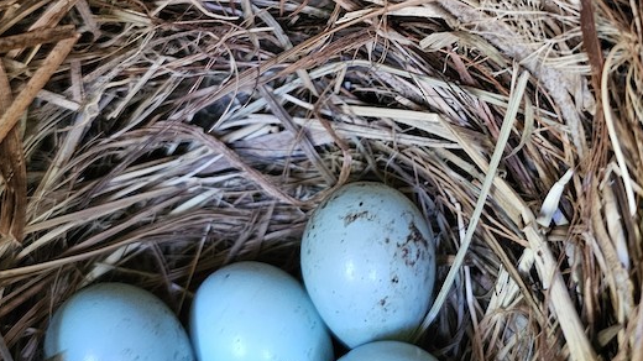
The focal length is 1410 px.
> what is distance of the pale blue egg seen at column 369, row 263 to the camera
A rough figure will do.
0.17m
